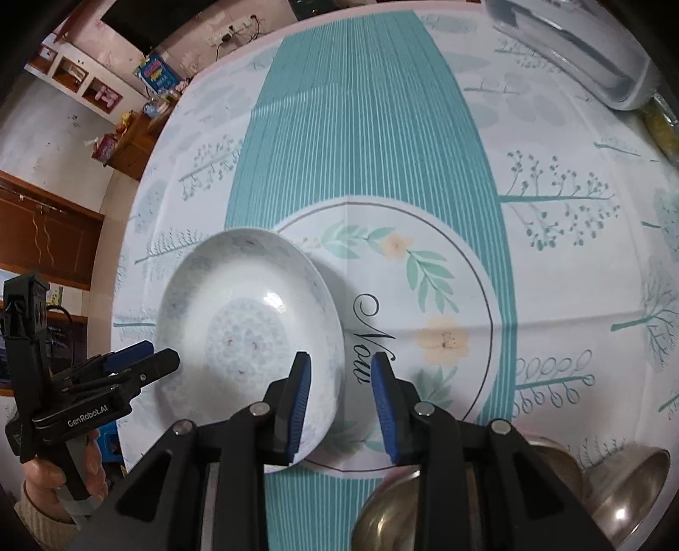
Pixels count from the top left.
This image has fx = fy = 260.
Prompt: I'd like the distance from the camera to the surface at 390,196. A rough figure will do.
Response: It's about 17 cm away.

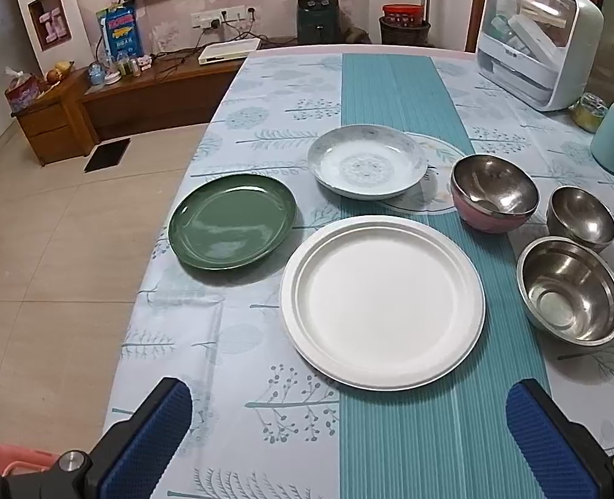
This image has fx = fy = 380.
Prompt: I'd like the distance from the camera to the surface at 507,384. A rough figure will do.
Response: It's about 33 cm away.

